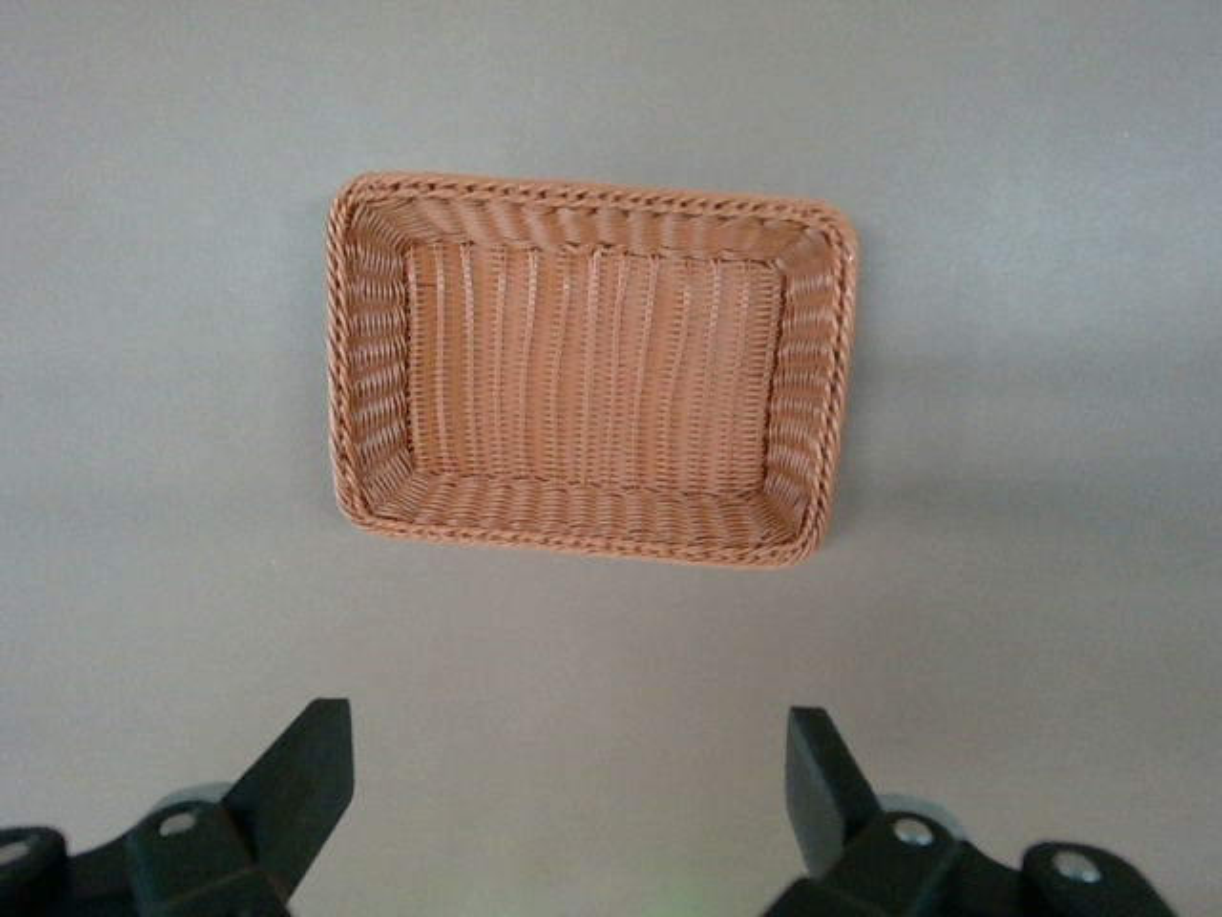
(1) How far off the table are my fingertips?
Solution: 16.1 in
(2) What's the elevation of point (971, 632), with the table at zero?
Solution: 0.0 in
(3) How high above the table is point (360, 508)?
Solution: 2.2 in
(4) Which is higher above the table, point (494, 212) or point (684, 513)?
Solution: point (494, 212)
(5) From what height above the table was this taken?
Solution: 21.8 in
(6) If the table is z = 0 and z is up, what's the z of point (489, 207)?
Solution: 1.8 in
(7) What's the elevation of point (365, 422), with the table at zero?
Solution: 1.5 in
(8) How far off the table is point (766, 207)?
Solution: 2.4 in
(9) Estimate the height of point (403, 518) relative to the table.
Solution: 2.0 in
